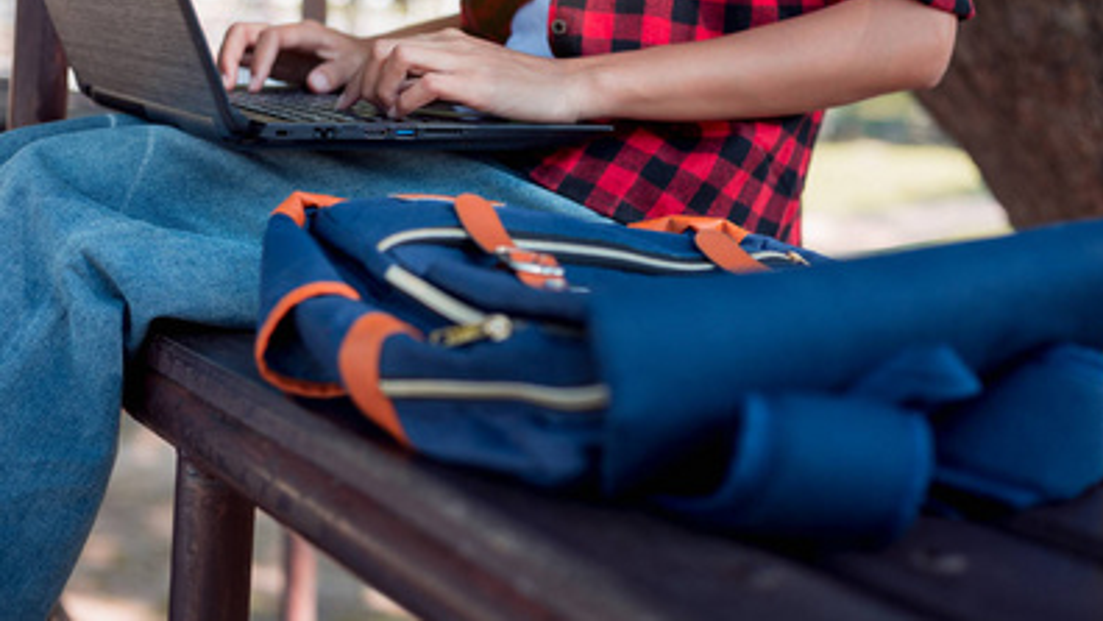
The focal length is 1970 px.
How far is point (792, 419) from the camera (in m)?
0.855
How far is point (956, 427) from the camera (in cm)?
94.0
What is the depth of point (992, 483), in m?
0.928
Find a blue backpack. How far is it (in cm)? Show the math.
Location: (708, 355)
Edges: (266, 313), (1101, 388)
Apparent size = √((1101 − 266)² + (388 − 313)²) = 838 px
True size ≈ 39.0 cm
Depth = focal length × true size / apparent size = 1970 × 39.0 / 838 = 91.7 cm
